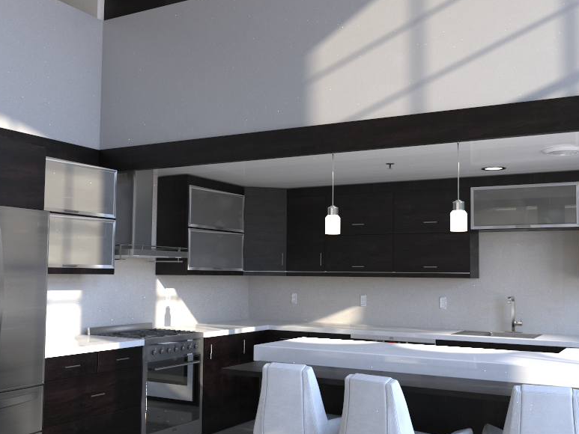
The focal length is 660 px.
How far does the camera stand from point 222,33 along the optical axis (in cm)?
499

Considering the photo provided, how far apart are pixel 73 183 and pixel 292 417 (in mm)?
2581

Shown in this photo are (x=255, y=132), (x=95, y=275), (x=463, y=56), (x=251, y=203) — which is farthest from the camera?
(x=251, y=203)

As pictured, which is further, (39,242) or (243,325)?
(243,325)

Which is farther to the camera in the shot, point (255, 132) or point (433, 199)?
point (433, 199)

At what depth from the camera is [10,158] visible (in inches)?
159

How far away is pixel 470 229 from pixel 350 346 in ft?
8.15

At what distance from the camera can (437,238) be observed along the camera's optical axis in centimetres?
608

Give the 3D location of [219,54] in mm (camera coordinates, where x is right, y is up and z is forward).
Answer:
(-520, 1215, 4988)

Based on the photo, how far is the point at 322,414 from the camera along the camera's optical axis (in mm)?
3197

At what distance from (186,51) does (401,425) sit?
3439 millimetres

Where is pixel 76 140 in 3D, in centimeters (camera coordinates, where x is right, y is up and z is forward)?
(-170, 61, 532)

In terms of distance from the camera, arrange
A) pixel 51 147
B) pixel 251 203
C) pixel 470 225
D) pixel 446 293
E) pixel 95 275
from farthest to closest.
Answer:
1. pixel 251 203
2. pixel 446 293
3. pixel 470 225
4. pixel 95 275
5. pixel 51 147

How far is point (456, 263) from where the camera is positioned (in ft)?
19.6

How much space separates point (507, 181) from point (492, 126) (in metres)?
2.05

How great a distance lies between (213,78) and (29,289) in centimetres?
203

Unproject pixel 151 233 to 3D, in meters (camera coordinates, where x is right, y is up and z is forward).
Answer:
(-1.17, -0.14, 5.63)

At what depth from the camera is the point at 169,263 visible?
19.7 ft

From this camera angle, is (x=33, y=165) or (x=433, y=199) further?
(x=433, y=199)

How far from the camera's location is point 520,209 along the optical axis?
5.74m

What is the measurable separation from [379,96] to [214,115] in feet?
4.29

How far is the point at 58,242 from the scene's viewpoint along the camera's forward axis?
4.68m

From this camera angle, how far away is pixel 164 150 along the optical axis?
514 cm
